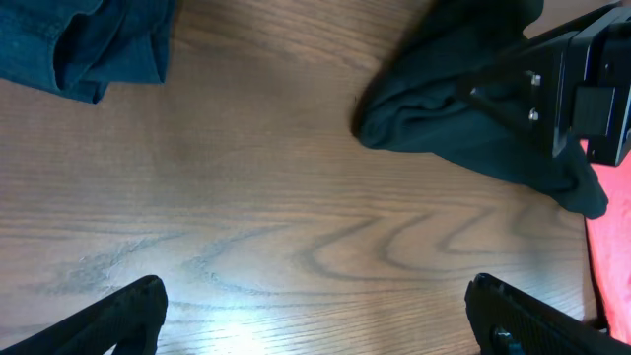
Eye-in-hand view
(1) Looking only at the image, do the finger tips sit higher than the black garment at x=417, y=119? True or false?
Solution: false
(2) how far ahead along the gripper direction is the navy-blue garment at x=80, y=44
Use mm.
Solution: 188 millimetres
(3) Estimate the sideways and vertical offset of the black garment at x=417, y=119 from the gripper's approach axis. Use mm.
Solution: right: 122 millimetres and down: 37 millimetres
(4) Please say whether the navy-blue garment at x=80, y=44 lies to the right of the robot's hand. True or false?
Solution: false
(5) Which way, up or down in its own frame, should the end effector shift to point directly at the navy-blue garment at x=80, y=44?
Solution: up
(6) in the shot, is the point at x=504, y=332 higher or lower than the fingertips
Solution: lower
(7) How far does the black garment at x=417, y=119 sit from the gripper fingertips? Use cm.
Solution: 34.0 centimetres
